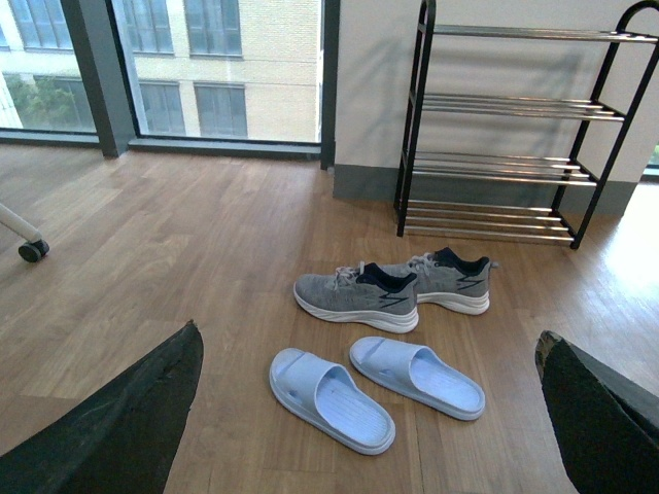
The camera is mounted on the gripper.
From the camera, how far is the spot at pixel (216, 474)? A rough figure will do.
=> Roughly 0.57 meters.
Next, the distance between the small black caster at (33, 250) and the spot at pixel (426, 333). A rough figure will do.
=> Looks like 0.95 meters.
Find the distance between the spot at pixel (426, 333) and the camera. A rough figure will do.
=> Estimated at 0.81 meters.
